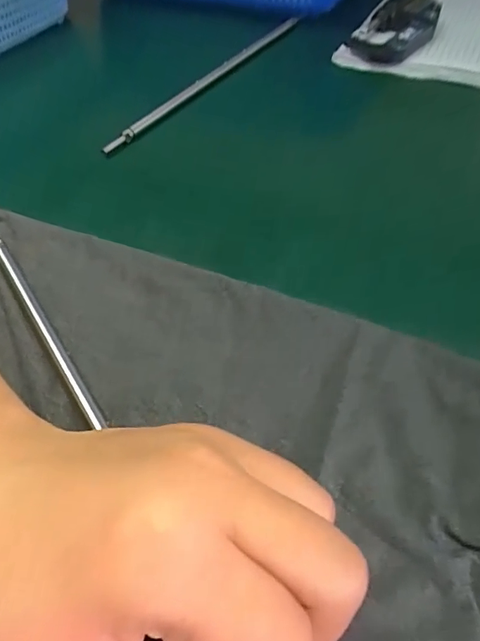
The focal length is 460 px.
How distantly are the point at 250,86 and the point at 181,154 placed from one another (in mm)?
113

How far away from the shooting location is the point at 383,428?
0.573ft

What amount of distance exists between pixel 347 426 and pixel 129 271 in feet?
0.414

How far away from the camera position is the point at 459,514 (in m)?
0.153

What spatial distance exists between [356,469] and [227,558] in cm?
7.4

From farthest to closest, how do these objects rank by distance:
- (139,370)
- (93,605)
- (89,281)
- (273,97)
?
(273,97)
(89,281)
(139,370)
(93,605)

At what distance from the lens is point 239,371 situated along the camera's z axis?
194 mm

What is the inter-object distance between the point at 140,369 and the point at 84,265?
7.1 centimetres

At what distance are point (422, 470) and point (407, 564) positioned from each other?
31 mm

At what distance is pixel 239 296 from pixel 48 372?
8.9cm

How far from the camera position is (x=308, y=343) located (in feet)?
0.649

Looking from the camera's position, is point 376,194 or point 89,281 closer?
point 89,281

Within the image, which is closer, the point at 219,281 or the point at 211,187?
the point at 219,281

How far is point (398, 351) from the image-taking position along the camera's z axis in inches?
7.67

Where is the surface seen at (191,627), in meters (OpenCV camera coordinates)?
(-0.010, 0.062, 0.094)

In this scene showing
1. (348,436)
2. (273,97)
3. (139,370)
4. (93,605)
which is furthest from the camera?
(273,97)

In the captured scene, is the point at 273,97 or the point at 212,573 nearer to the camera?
the point at 212,573

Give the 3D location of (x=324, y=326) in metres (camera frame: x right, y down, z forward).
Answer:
(0.037, 0.003, 0.201)

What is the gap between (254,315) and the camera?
0.210 metres

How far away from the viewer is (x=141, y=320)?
0.213m

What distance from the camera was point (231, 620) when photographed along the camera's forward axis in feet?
0.316

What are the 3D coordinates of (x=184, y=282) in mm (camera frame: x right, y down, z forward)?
(-27, -18, 222)

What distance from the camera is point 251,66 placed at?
0.400 m
